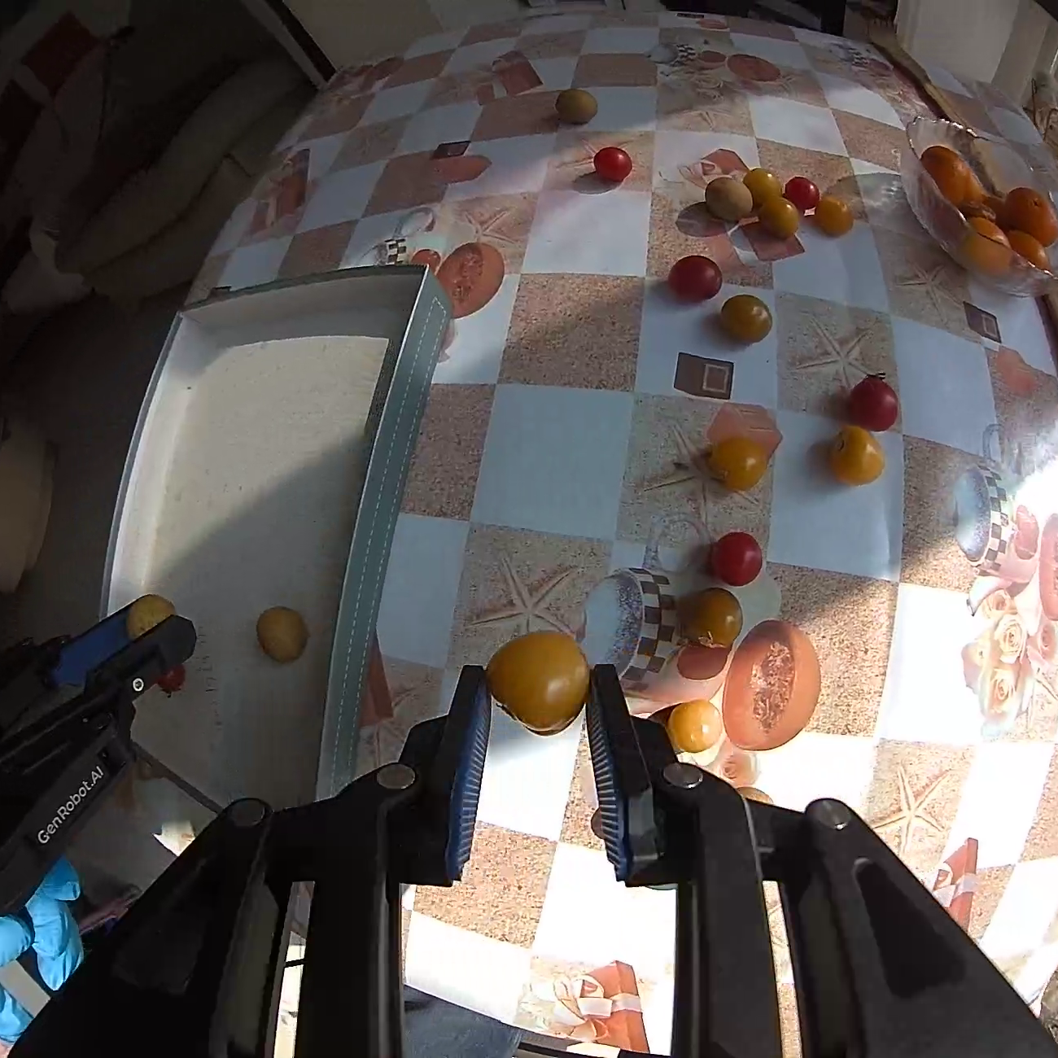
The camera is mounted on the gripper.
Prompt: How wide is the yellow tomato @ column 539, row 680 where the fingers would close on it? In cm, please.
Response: 2.3 centimeters

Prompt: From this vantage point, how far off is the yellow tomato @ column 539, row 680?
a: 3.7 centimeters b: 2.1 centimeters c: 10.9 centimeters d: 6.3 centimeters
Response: c

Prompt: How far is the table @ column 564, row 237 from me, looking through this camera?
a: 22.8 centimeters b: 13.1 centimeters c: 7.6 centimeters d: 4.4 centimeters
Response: a

